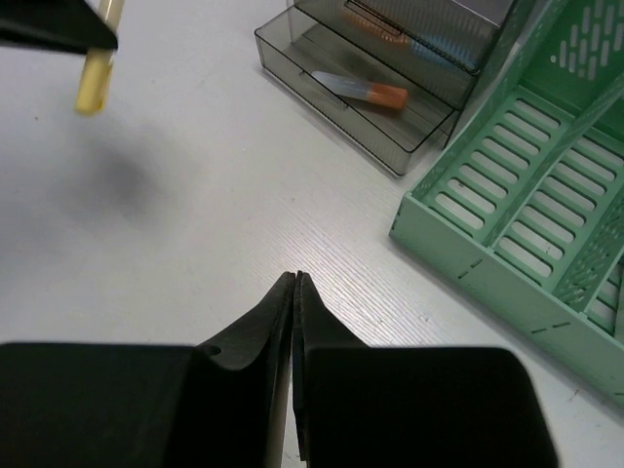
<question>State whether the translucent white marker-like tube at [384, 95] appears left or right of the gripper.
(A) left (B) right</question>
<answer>(B)</answer>
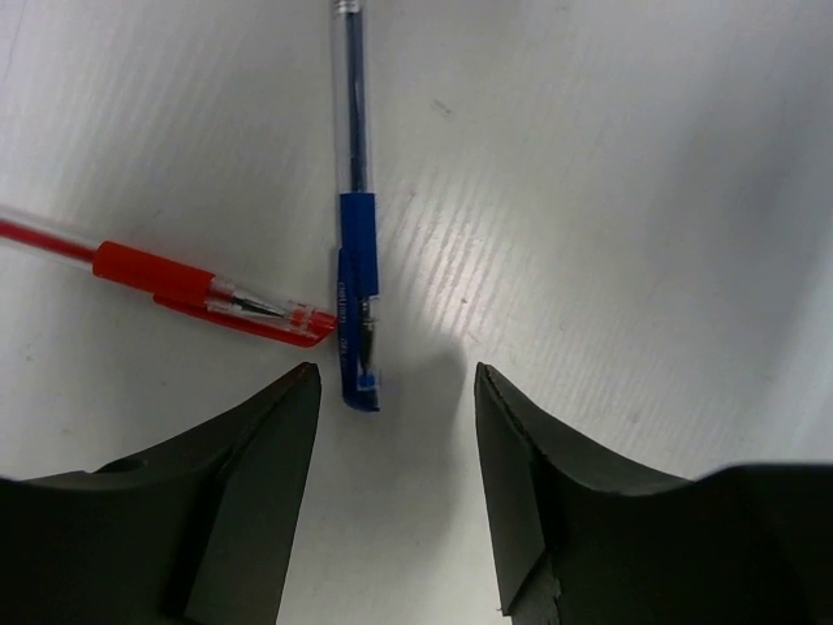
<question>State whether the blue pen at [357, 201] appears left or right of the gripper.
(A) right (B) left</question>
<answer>(B)</answer>
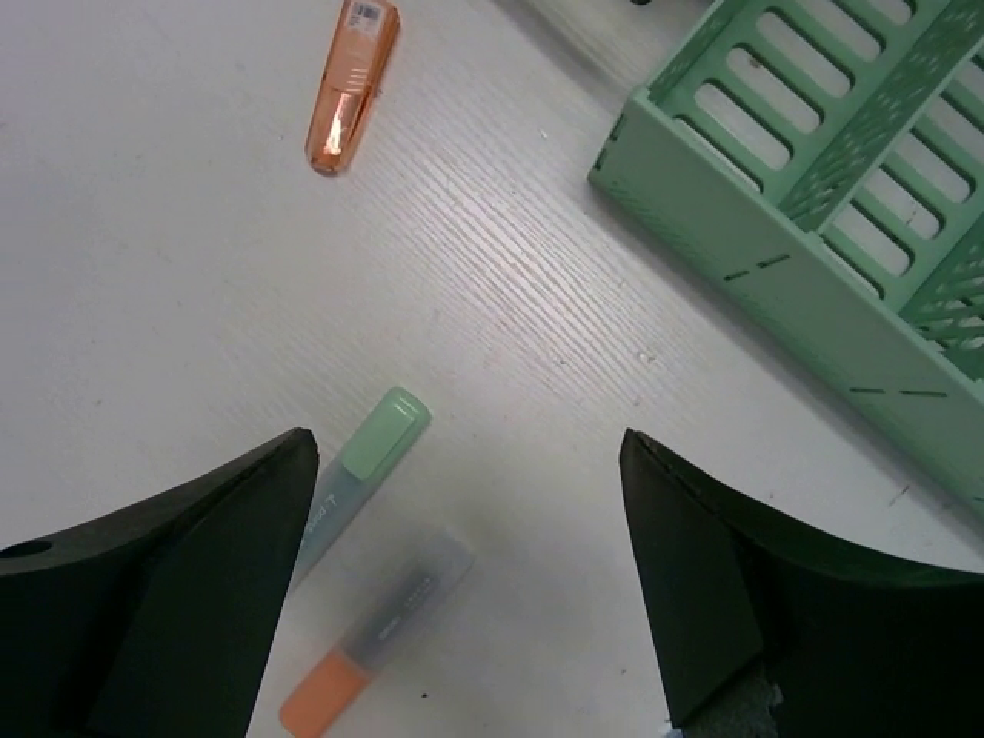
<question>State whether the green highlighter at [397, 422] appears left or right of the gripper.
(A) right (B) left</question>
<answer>(B)</answer>
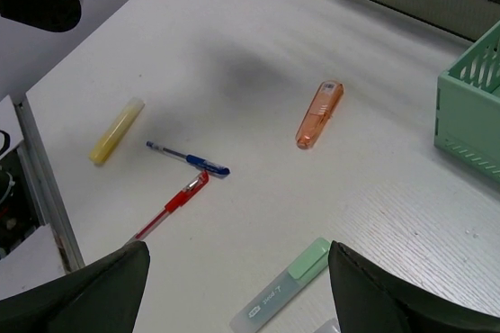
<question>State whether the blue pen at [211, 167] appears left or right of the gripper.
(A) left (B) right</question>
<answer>(A)</answer>
